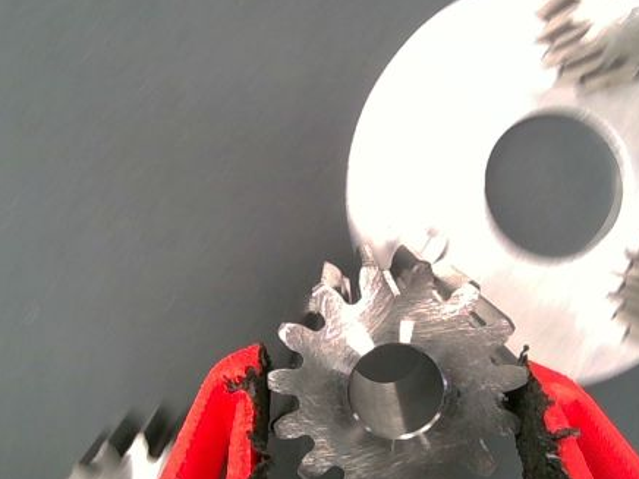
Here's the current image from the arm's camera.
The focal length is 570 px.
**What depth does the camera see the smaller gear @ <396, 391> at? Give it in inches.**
I'd say 3.8 inches.

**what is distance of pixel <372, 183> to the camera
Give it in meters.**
Its depth is about 0.189 meters.

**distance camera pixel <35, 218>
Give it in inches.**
About 7.4 inches from the camera.

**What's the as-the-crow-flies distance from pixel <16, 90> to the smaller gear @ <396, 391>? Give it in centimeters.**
That's roughly 15.9 centimeters.

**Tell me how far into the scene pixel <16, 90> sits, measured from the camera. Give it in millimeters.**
The depth is 185 millimeters.

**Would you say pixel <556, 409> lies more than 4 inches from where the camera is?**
No

